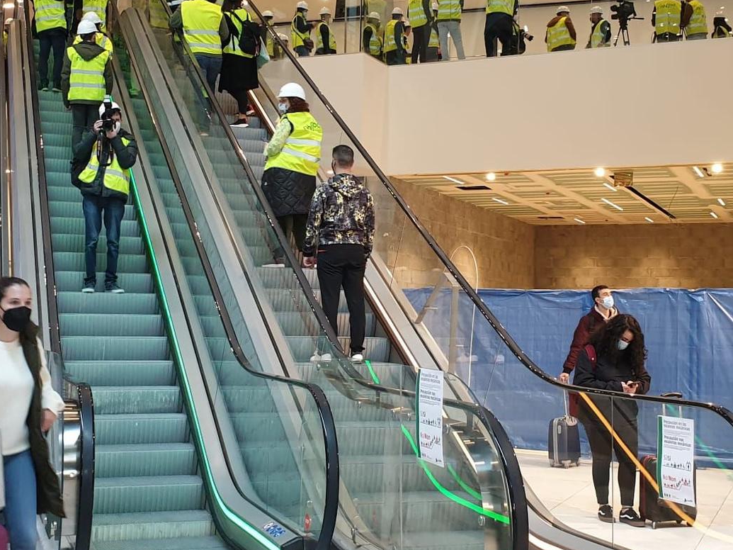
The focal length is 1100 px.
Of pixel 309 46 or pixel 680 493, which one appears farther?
pixel 309 46

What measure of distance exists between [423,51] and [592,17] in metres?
2.72

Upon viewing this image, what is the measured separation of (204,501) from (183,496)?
0.49 feet

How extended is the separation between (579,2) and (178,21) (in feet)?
24.3

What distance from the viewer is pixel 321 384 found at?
6594mm

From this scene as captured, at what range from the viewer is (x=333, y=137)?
41.4ft

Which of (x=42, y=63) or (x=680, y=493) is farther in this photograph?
(x=42, y=63)

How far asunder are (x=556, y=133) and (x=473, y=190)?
3442 millimetres

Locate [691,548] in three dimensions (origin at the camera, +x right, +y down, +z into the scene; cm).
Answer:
(170, 143, 592)

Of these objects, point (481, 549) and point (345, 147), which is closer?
point (481, 549)

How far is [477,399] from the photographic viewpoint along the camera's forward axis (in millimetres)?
6595

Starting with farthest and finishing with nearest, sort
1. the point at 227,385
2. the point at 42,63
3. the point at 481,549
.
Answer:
1. the point at 42,63
2. the point at 227,385
3. the point at 481,549

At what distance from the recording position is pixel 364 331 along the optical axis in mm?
8238

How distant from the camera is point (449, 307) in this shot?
31.0 ft

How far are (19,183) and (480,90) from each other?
8827 millimetres

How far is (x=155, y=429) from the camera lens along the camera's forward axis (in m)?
7.99

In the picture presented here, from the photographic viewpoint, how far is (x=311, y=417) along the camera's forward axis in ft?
20.7

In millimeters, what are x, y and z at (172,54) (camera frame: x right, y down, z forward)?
(-2175, -2464, 12160)

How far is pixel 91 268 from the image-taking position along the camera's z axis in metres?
9.47

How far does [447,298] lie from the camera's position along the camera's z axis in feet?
31.2

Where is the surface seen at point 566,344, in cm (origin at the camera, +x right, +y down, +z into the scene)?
(225, 77, 1261)

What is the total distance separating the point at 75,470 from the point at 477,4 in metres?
13.5

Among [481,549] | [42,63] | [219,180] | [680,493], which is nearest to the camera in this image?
[481,549]
